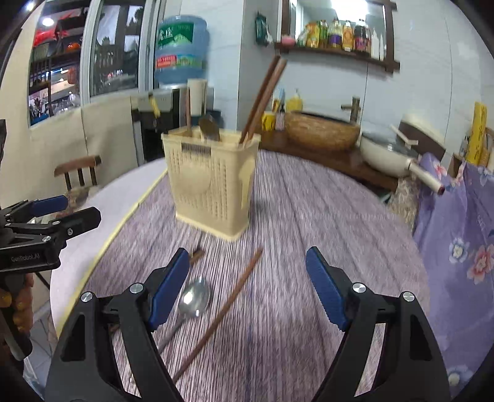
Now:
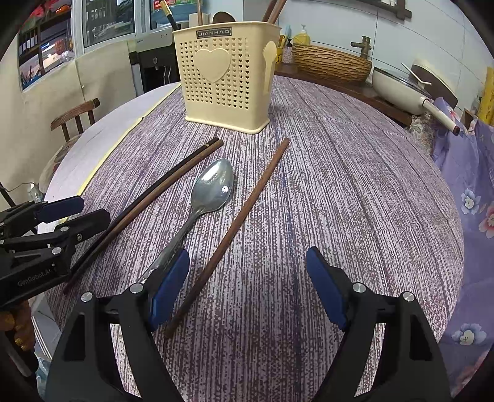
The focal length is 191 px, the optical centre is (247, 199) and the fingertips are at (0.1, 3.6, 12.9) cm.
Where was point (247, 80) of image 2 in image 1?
[225, 196]
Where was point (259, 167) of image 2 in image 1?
[232, 280]
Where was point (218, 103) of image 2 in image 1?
[202, 209]
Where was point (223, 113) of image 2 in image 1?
[207, 219]
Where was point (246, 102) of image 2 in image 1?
[225, 214]
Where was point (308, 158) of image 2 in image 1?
[276, 268]
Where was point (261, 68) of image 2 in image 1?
[237, 188]
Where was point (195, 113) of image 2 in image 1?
[183, 213]
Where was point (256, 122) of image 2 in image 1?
[235, 229]
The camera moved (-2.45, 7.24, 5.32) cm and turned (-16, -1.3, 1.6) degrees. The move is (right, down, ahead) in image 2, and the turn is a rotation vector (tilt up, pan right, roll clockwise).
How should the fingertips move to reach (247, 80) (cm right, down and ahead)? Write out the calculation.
In image 1: (225, 196)
Lens distortion: too large to triangulate
Depth ≈ 19.7 cm
Right of the camera ≈ 0.0 cm
Down from the camera ≈ -14.3 cm
Offset = (right, down, depth) - fingertips = (0.0, -14.3, 19.7) - (0.1, 3.6, 12.9) = (-0.1, -17.9, 6.8) cm
Is that point where the fingertips would close? no
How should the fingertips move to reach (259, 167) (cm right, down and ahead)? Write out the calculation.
In image 1: (232, 280)
Lens distortion: too large to triangulate
Depth ≈ 20.3 cm
Right of the camera = (x - centre x) · depth / focal length = (259 - 247) · 20.3 / 191 = 1.3 cm
Down from the camera = (y - centre y) · depth / focal length = (167 - 199) · 20.3 / 191 = -3.4 cm
Offset = (right, down, depth) - fingertips = (1.3, -3.4, 20.3) - (0.1, 3.6, 12.9) = (1.2, -7.0, 7.4) cm
Is that point where the fingertips would close? no
